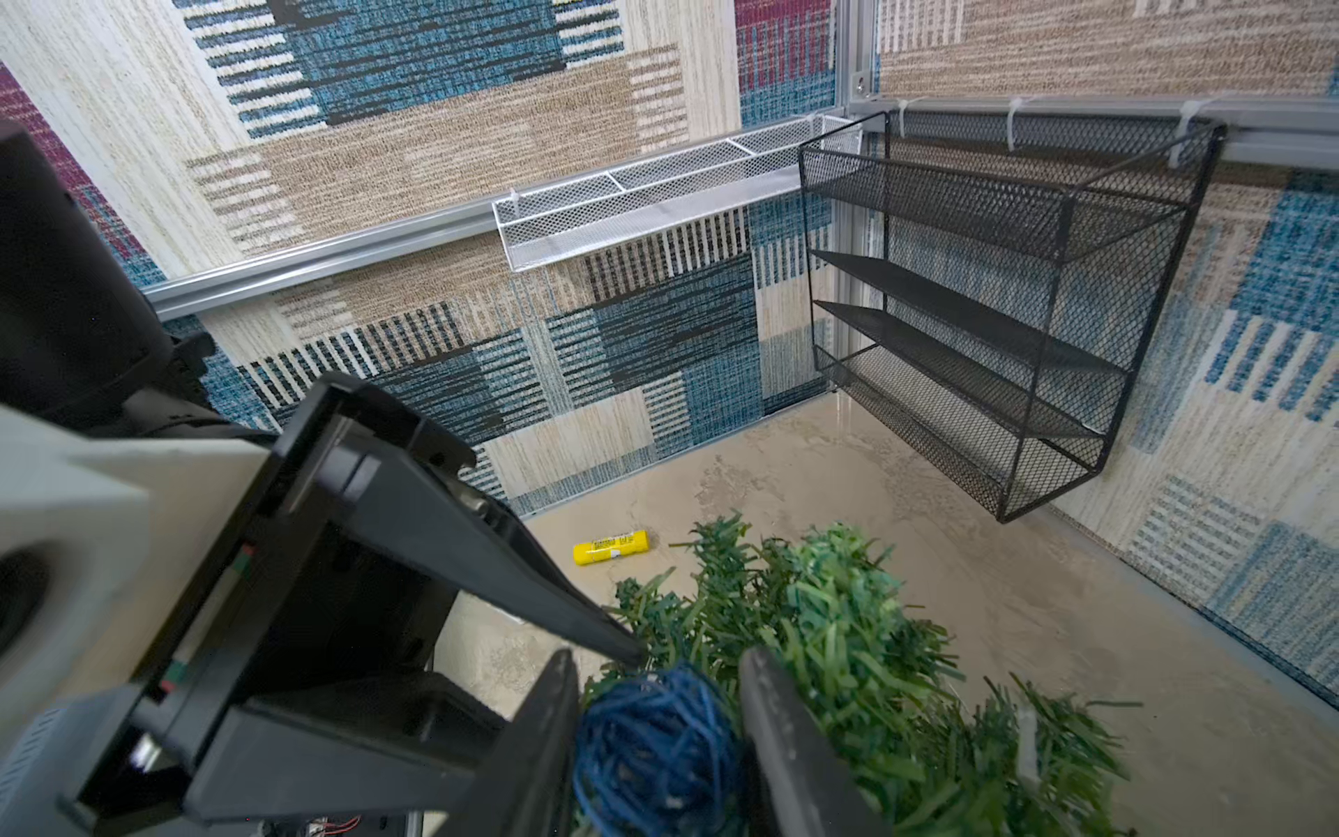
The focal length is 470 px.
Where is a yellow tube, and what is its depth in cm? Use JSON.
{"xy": [613, 547], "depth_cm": 61.6}
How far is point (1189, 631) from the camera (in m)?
0.43
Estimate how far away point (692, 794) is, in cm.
8.7
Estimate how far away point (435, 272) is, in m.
0.58
